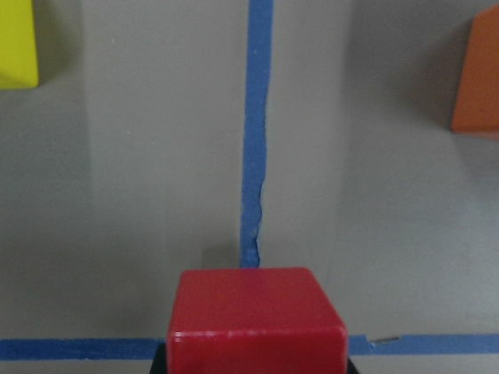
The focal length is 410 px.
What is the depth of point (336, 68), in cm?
17.0
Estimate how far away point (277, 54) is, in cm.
16.8
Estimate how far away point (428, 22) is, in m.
0.17
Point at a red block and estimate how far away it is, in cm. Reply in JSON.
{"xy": [257, 344], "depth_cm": 11.6}
